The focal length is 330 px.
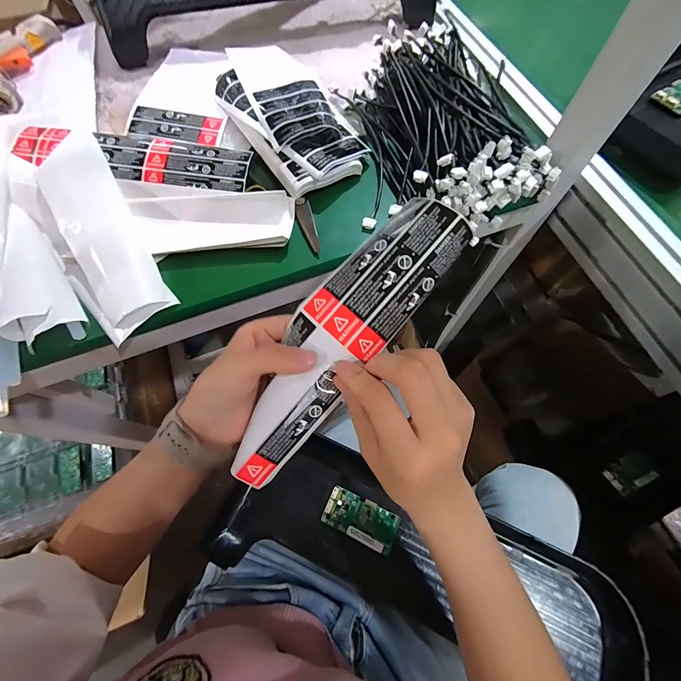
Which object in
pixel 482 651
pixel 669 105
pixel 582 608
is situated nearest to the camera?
pixel 482 651

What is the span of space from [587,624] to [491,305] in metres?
0.93

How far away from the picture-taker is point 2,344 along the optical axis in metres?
0.32

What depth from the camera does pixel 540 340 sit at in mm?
844

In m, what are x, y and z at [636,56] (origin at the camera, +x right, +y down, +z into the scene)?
(0.249, -0.238, 0.276)

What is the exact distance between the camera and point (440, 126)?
0.38 metres

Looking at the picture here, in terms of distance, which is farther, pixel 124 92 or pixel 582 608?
pixel 124 92

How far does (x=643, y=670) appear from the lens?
0.34 metres

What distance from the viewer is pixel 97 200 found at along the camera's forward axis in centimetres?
36.3

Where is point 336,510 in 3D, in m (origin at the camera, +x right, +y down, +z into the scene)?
(-0.005, 0.225, 0.437)

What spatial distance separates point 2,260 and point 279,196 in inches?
11.33

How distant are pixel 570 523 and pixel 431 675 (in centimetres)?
26.1

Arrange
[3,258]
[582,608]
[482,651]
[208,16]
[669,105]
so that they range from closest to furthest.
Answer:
[482,651]
[3,258]
[582,608]
[669,105]
[208,16]

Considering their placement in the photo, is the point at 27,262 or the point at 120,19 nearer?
the point at 27,262

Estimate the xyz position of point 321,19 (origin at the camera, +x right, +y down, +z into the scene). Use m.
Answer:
(-0.031, -0.529, 0.542)

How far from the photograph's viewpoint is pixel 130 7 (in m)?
0.45

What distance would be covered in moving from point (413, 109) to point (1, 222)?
1.566 ft

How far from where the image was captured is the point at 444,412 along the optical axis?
0.635ft

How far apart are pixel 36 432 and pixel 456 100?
2.319 ft

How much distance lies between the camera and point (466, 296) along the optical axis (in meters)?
0.66

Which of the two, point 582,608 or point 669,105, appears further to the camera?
point 669,105

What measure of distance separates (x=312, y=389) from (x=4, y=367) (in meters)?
0.30

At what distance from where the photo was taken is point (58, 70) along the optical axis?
499mm
